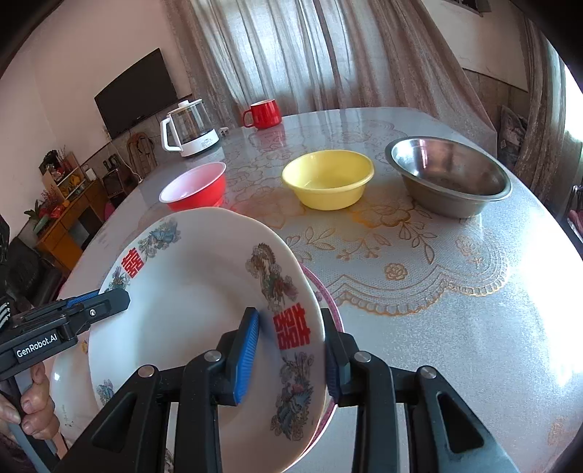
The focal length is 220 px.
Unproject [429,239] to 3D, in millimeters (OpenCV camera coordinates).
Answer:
(149, -15, 199)

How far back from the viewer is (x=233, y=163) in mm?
455

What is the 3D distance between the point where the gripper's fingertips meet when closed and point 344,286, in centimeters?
7.8

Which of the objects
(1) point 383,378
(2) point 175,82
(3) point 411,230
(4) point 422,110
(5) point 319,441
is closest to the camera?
(1) point 383,378

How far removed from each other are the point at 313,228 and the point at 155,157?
7.779 ft

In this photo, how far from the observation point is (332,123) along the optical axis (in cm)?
52.6

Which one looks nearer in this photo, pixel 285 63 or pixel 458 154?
pixel 458 154

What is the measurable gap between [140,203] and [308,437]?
0.579 meters

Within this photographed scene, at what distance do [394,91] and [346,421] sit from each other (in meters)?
1.846

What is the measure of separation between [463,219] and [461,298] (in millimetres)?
117

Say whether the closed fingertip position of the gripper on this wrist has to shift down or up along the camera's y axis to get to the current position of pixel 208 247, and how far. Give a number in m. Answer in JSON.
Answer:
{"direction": "up", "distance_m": 0.041}

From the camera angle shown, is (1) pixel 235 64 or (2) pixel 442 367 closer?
(2) pixel 442 367

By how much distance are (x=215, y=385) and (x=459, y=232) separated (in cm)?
26.4

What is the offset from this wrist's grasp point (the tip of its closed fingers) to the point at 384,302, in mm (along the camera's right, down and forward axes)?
(79, 3, 39)

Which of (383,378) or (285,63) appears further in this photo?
(285,63)

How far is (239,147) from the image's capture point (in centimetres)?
53.9

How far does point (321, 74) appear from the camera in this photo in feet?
4.191

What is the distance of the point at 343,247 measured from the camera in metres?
0.220

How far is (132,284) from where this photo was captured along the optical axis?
15.3 cm

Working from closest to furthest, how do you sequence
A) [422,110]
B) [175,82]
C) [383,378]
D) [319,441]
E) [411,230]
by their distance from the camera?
[383,378] < [319,441] < [411,230] < [422,110] < [175,82]

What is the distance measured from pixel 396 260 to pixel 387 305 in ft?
0.166

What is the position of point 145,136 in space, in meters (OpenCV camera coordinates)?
(-1.415, -1.183, 1.695)

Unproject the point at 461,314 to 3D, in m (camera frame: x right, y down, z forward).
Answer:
(0.145, 0.050, 0.139)

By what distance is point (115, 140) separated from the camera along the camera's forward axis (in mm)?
1691

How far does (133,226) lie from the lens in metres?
0.381

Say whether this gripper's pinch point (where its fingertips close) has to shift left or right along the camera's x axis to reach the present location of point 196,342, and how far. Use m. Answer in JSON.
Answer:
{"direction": "left", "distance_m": 0.062}

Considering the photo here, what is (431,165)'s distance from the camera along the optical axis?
0.812 ft
